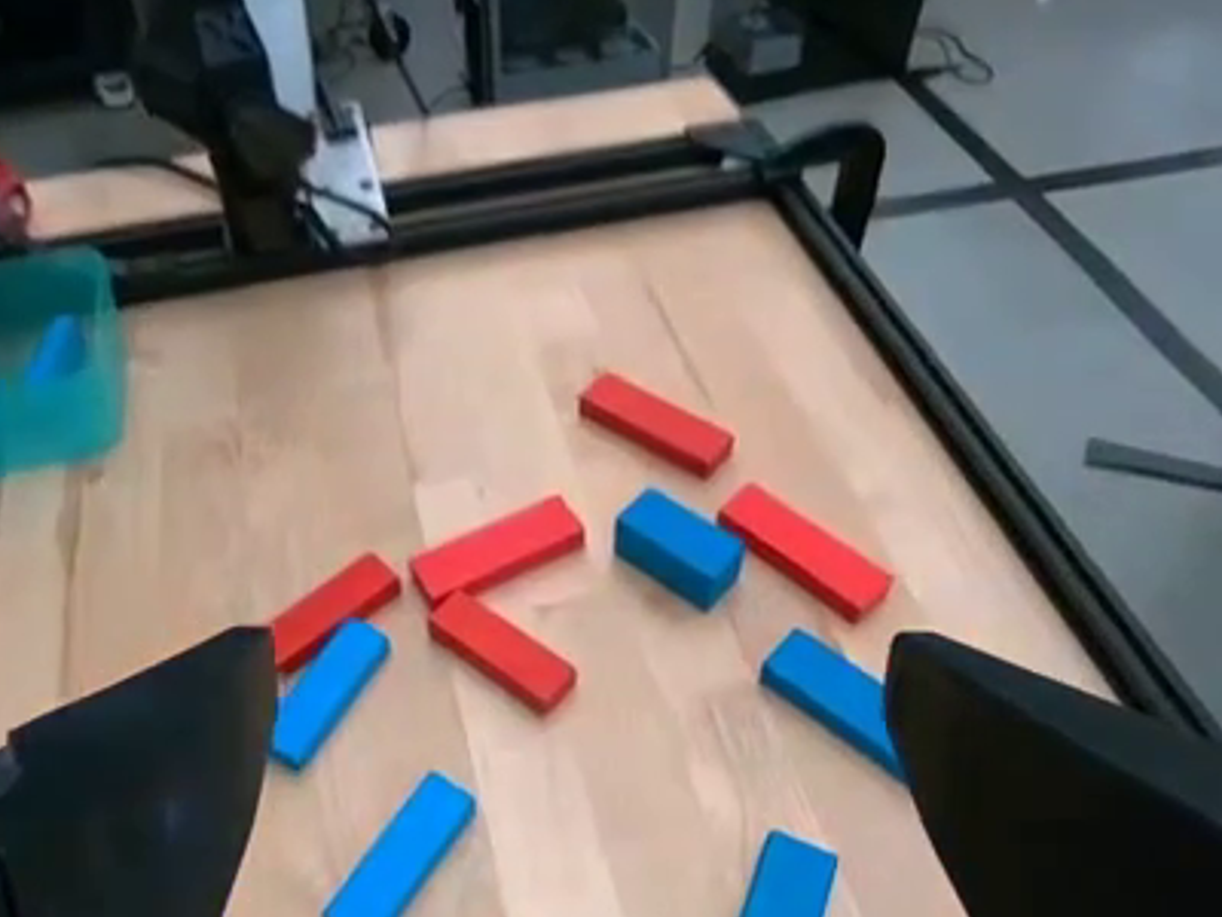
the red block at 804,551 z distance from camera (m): 0.504
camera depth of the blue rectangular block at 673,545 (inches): 19.4
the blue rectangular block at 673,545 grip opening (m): 0.039
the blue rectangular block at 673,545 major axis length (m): 0.067
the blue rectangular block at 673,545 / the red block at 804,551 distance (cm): 7.1
